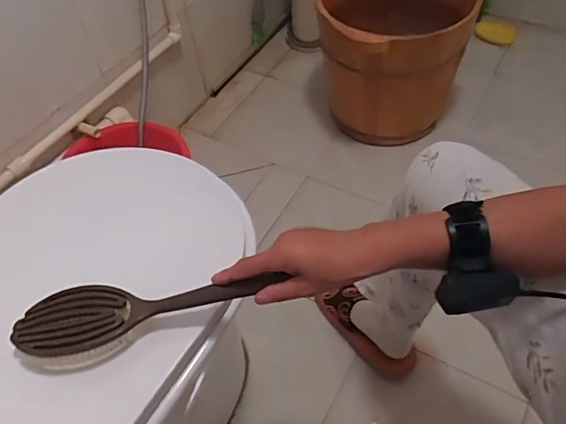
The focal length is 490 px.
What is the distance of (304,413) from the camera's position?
2.885 feet

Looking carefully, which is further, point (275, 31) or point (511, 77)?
point (275, 31)

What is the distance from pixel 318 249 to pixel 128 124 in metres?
0.721

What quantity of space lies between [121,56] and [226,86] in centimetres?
42.3

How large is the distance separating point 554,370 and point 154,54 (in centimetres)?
102.4

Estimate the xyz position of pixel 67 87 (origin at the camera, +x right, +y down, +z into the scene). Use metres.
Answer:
(-0.444, -0.257, 1.016)

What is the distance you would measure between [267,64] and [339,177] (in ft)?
1.695

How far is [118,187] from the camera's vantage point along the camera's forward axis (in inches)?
26.61

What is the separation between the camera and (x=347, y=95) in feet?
3.757

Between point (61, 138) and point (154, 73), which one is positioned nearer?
point (61, 138)

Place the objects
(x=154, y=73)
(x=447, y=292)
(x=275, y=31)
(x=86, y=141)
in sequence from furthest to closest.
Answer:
(x=275, y=31) → (x=154, y=73) → (x=86, y=141) → (x=447, y=292)

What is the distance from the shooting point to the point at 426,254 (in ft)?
1.505

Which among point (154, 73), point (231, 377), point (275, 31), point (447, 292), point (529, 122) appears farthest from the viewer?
point (275, 31)

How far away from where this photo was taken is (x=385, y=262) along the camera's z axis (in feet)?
1.497

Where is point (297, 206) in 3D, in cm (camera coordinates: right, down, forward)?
(3.5, -1.4, 117.2)

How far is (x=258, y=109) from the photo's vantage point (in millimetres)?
1413

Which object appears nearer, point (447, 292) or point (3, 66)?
point (447, 292)

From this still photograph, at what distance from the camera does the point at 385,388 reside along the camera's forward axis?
892 mm

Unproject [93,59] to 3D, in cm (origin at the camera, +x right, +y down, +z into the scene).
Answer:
(-39.8, -32.1, 103.7)

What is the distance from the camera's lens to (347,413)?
34.38 inches

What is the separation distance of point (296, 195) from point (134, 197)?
22.08 inches

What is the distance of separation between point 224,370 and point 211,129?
2.243ft

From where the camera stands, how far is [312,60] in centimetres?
155.6
